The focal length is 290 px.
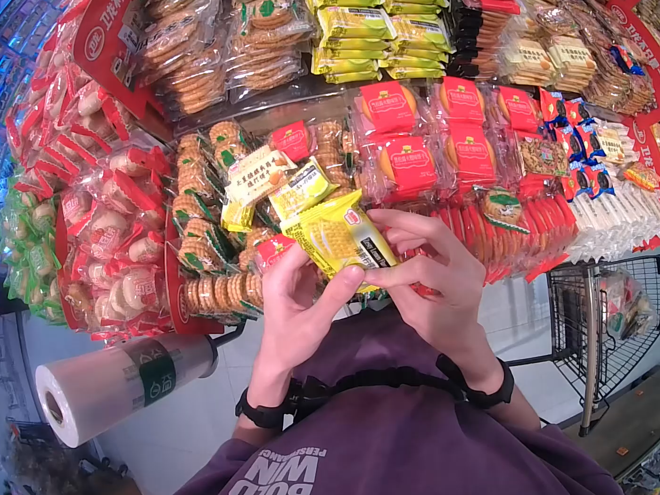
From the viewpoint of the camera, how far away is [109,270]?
31.2cm

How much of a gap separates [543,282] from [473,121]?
49.82 inches

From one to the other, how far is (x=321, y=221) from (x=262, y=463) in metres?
0.231

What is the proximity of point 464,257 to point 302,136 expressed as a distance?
0.893ft

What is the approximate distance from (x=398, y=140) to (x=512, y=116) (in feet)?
0.555

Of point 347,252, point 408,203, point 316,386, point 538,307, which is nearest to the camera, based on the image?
point 347,252

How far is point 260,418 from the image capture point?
0.879ft

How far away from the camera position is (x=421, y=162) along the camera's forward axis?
0.318m

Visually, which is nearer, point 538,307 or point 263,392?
point 263,392

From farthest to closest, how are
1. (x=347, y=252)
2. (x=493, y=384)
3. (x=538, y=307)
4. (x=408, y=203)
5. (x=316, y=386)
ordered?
(x=538, y=307) → (x=408, y=203) → (x=316, y=386) → (x=493, y=384) → (x=347, y=252)

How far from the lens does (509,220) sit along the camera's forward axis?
0.291 m

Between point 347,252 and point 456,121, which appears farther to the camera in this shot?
point 456,121

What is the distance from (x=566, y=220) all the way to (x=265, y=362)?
0.418m

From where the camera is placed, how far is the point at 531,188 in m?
0.336

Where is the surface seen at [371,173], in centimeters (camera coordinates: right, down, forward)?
(4.9, -9.0, 34.3)

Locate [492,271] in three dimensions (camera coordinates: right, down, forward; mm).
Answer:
(212, 29, 337)

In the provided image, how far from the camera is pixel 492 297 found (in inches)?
48.19

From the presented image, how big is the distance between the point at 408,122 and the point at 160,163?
0.329 m

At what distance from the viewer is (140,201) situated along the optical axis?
31.4 centimetres

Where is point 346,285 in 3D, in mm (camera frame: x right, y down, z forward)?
(11, 27, 206)

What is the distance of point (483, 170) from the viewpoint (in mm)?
311

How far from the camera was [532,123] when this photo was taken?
303 mm

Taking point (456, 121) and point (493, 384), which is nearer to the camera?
point (493, 384)
